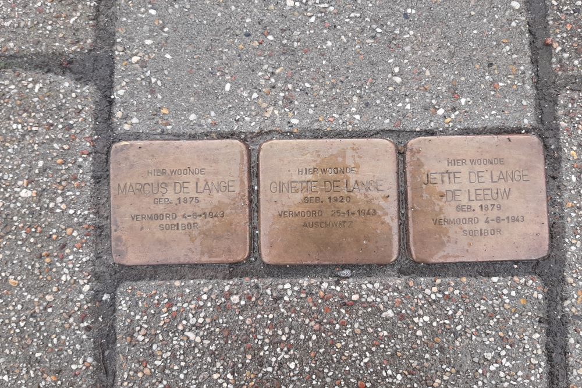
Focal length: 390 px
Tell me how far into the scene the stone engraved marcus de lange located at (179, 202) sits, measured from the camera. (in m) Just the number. 0.271
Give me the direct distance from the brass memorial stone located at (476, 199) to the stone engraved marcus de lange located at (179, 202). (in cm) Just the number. 20.6
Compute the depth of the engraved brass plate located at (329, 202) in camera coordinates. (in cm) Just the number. 26.9
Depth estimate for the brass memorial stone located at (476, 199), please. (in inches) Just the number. 10.6
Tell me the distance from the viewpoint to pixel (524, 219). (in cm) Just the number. 26.9
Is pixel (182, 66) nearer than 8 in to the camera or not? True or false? false
